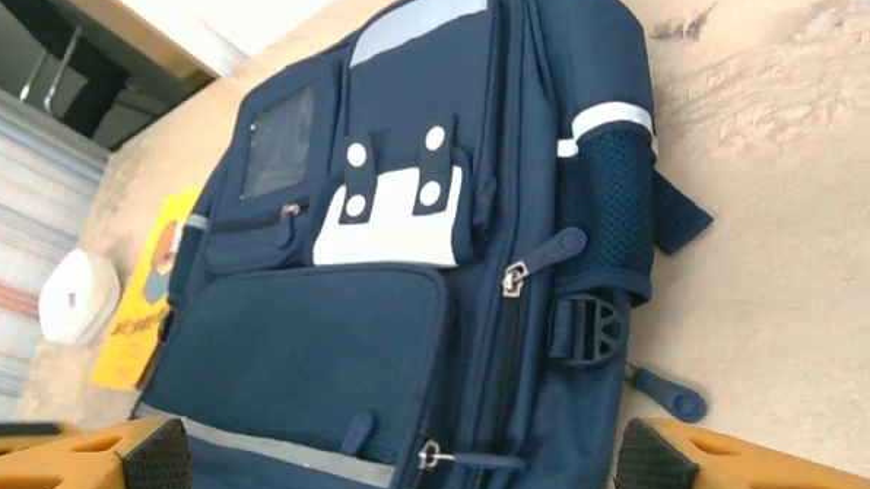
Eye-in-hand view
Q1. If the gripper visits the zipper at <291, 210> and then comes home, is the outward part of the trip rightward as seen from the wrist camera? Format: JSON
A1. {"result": "no"}

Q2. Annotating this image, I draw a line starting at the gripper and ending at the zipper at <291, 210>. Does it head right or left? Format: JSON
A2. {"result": "left"}

